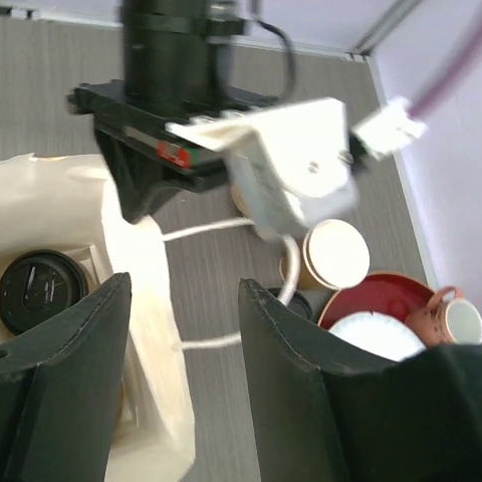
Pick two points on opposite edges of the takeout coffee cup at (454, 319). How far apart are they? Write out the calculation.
Physical size ~ 8.6 cm
Opposite edges: (426, 345), (473, 304)
Apparent size = sqrt((473 - 426)**2 + (345 - 304)**2) = 62 px
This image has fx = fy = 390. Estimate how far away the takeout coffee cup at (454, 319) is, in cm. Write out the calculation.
Distance from the camera = focal length * physical size / apparent size = 390 * 8.6 / 62 = 54.1 cm
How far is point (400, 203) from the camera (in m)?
0.690
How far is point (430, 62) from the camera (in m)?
0.685
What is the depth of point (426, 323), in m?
0.561
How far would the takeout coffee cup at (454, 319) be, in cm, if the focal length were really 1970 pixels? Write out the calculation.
Distance from the camera = focal length * physical size / apparent size = 1970 * 8.6 / 62 = 273.3 cm
